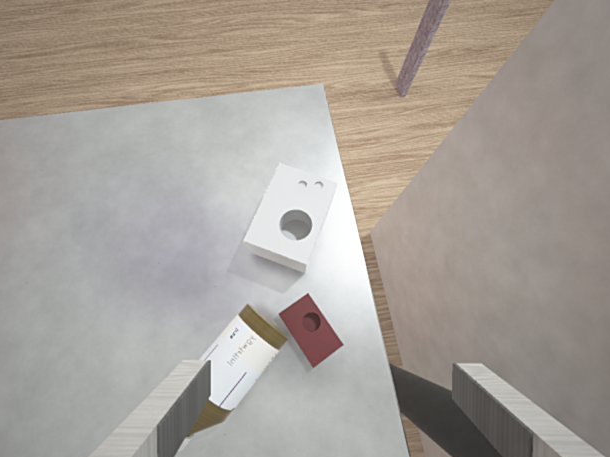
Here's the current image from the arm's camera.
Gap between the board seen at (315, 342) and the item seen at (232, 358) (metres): 0.006
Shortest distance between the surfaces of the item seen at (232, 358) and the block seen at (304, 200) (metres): 0.060
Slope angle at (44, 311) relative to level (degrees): 0
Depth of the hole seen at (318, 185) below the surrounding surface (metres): 0.003
